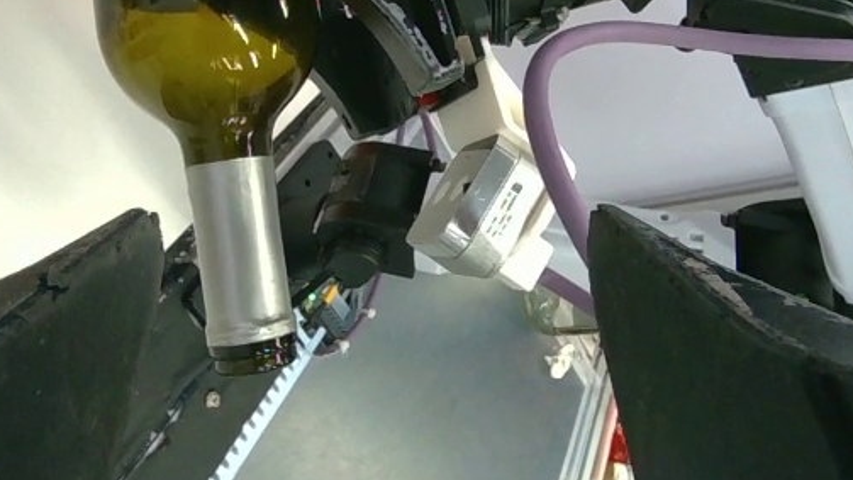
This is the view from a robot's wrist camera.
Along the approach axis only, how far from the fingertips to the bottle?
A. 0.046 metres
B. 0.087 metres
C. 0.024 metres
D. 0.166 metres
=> B
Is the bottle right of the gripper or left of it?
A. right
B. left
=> B
